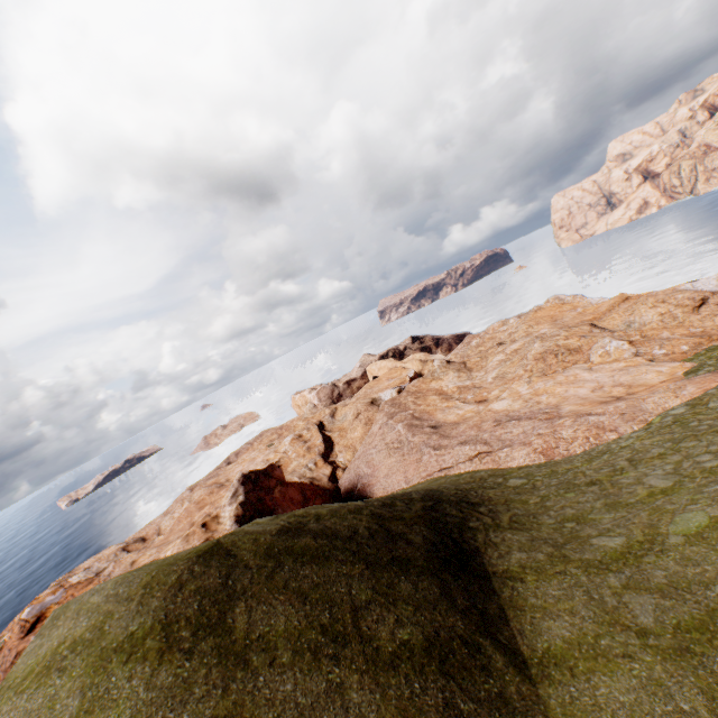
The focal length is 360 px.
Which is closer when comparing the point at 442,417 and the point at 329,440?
the point at 442,417

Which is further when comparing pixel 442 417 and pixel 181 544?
pixel 442 417

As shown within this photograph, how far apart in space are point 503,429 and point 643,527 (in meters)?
16.6

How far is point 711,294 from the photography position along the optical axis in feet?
112

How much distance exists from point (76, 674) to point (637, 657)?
12.7 meters

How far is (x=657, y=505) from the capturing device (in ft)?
43.2

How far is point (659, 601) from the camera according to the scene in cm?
926

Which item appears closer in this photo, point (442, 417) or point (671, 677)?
point (671, 677)

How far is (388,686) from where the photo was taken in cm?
777

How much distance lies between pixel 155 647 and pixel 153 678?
2.18ft

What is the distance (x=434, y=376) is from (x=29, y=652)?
156 feet

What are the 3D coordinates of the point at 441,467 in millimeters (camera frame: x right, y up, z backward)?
(6772, -8891, -29484)

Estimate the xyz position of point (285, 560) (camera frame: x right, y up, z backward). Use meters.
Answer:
(-2.26, -6.20, -11.05)

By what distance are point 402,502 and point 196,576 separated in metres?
9.18

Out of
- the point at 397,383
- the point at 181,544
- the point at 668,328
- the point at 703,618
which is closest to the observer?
the point at 703,618

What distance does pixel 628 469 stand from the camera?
17031mm

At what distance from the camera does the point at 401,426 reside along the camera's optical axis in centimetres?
3912

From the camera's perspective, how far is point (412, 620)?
30.6 ft

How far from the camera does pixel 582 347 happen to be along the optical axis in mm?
35906

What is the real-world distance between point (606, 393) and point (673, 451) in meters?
11.8

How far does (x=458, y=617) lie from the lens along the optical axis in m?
9.54

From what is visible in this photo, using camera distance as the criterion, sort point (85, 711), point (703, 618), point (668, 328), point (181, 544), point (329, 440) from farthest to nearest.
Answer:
point (329, 440), point (668, 328), point (181, 544), point (703, 618), point (85, 711)

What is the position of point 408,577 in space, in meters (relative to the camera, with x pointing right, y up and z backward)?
(1.50, -6.56, -10.79)
